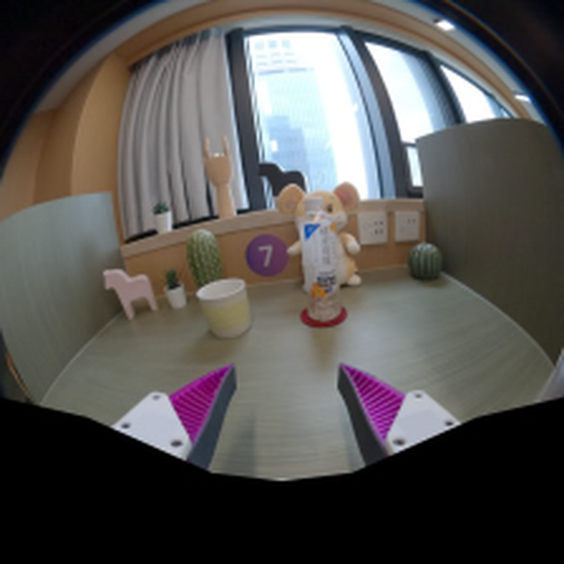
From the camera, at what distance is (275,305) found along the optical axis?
1.613ft

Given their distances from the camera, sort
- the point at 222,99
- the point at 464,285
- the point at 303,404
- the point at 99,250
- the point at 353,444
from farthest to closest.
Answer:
the point at 222,99 > the point at 99,250 > the point at 464,285 > the point at 303,404 > the point at 353,444

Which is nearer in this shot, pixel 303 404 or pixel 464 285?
pixel 303 404

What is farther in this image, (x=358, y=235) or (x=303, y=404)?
(x=358, y=235)

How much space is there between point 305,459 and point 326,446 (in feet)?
0.080

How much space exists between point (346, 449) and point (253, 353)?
0.706 ft

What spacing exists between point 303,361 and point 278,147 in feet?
3.636

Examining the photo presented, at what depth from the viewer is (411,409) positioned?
0.078 meters

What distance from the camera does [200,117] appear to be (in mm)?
715

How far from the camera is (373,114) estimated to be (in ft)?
2.985

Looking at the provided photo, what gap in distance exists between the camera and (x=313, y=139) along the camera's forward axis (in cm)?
102.6

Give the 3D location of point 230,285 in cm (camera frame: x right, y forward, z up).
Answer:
(-10.5, 43.4, -0.9)

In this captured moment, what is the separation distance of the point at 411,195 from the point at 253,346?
118.3cm

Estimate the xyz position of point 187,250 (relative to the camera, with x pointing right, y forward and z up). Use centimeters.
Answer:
(-24.3, 52.3, 7.8)

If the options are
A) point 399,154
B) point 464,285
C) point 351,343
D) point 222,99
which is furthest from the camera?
point 399,154

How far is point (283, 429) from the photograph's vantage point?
0.199 metres

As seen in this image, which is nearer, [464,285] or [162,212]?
[464,285]

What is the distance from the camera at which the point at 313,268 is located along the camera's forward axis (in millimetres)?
358

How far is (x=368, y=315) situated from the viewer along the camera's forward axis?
39.1 centimetres

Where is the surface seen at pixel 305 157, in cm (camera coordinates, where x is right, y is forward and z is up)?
(12.6, 106.0, 67.3)

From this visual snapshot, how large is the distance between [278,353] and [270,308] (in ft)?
0.530

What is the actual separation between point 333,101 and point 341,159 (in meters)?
0.398

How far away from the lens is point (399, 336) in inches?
12.39
